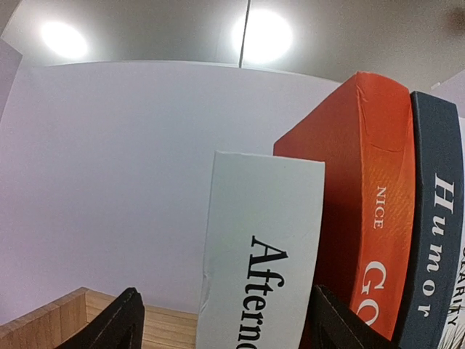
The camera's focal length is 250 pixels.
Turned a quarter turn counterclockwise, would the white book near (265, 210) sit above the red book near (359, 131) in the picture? no
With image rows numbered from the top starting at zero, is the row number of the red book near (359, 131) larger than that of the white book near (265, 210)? no
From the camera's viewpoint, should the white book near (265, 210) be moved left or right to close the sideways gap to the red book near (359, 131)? right
